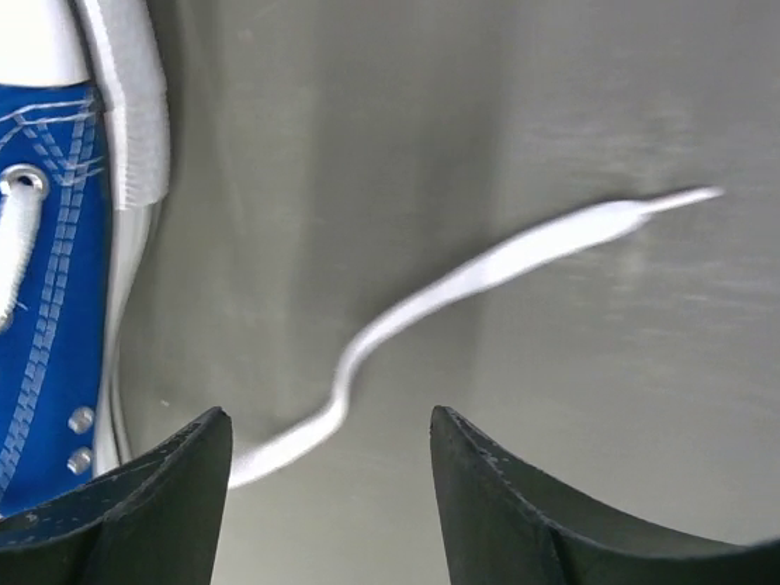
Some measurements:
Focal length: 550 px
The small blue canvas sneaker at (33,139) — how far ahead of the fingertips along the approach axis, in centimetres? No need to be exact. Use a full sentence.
Ignoring sideways offset, the small blue canvas sneaker at (33,139) is ahead of the fingertips along the gripper's pointing direction by 4cm.
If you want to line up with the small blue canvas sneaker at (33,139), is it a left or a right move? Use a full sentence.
Aligning the TCP with the small blue canvas sneaker at (33,139) requires a shift to the left.
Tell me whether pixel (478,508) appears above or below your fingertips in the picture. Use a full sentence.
In the picture, pixel (478,508) is below the fingertips.
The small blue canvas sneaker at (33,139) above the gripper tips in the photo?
Yes.
